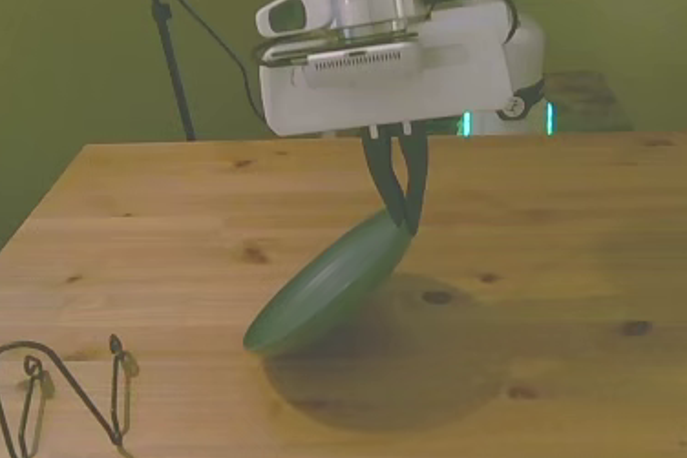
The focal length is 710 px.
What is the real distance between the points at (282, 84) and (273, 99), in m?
0.014
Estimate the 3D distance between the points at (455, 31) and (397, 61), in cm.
5.0
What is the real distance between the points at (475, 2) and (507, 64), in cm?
5.2
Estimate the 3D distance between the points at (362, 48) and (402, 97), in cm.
4.8
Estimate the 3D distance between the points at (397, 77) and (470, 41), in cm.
6.2
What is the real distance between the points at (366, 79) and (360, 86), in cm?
0.7
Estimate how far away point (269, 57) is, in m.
0.548
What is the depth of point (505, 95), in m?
0.533
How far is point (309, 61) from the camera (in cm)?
55.3
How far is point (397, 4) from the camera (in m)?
0.509
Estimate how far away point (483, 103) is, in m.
0.537
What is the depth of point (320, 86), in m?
0.556
